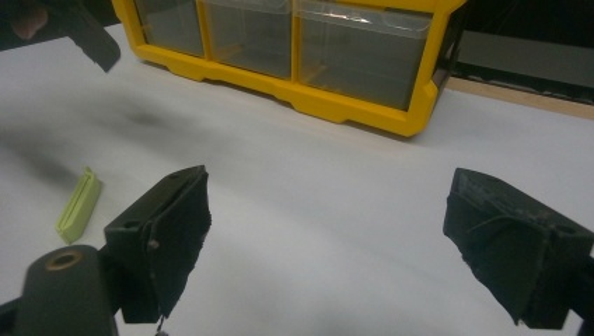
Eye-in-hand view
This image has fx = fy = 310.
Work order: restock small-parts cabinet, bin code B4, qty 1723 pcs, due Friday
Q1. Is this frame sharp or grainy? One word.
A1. Grainy

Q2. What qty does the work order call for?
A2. 1723 pcs

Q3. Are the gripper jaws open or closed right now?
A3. The gripper jaws are open, with a wide gap between them.

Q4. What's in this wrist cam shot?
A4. An open dark gripper over a white surface, with a small light green clip-like piece at left, a yellow-framed unit with clear drawers at the back, and a blurry dark object at upper left.

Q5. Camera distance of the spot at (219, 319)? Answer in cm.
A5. about 15.6 cm

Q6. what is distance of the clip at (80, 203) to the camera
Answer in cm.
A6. about 20.1 cm

